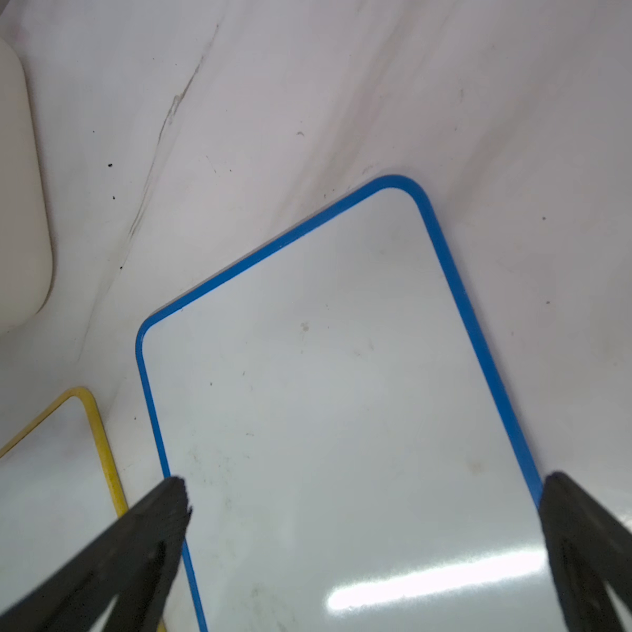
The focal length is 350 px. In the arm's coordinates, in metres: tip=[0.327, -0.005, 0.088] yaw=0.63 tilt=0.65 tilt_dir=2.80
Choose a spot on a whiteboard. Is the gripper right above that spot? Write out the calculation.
Whiteboard: pixel (337, 431)
Where the gripper would land: (430, 429)
Error right in the image ≈ -0.051 m
Error up in the image ≈ -0.006 m
Image right, in the arm's axes = (cos(yaw), sin(yaw)) = (cos(0.63), sin(0.63)) = (0.808, 0.589)
Image up, in the arm's axes = (-sin(yaw), cos(yaw)) = (-0.589, 0.808)
Move = error right * image right + error up * image up = -0.051 * (0.808, 0.589) + (-0.006) * (-0.589, 0.808) = (-0.038, -0.035) m
Target = tip + move = (0.327, -0.005) + (-0.038, -0.035) = (0.289, -0.040) m
Distance to move = sqrt((-0.038)^2 + (-0.035)^2) = 0.052 m
Lined up (within 0.02 m)? 0.052 >= 0.02, so no
